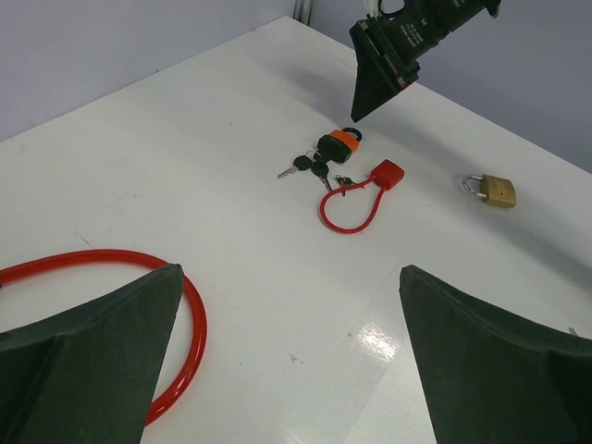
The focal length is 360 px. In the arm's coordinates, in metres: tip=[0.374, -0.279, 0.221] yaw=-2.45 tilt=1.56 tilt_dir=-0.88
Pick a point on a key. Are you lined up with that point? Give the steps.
Key: at (302, 162)
Going straight down, the gripper lands at: (255, 398)
Error right in the image: about 0.039 m
Error up in the image: about 0.288 m
Image right, in the arm's axes = (cos(yaw), sin(yaw)) = (cos(-2.45), sin(-2.45)) = (-0.770, -0.638)
Image up, in the arm's axes = (-sin(yaw), cos(yaw)) = (0.638, -0.770)
Move = error right * image right + error up * image up = 0.039 * (-0.770, -0.638) + 0.288 * (0.638, -0.770) = (0.154, -0.247) m
Target = tip + move = (0.374, -0.279) + (0.154, -0.247) = (0.528, -0.526) m
Distance to move = sqrt(0.154^2 + (-0.247)^2) = 0.291 m
Lined up (within 0.02 m)? 0.291 >= 0.02, so no
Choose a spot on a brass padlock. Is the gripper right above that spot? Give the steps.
Brass padlock: at (498, 191)
Going straight down, the gripper lands at: (255, 398)
Error right in the image: about 0.307 m
Error up in the image: about 0.264 m
Image right, in the arm's axes = (cos(yaw), sin(yaw)) = (cos(-2.45), sin(-2.45)) = (-0.770, -0.638)
Image up, in the arm's axes = (-sin(yaw), cos(yaw)) = (0.638, -0.770)
Move = error right * image right + error up * image up = 0.307 * (-0.770, -0.638) + 0.264 * (0.638, -0.770) = (-0.068, -0.399) m
Target = tip + move = (0.374, -0.279) + (-0.068, -0.399) = (0.306, -0.678) m
Distance to move = sqrt((-0.068)^2 + (-0.399)^2) = 0.405 m
Lined up (within 0.02 m)? 0.405 >= 0.02, so no
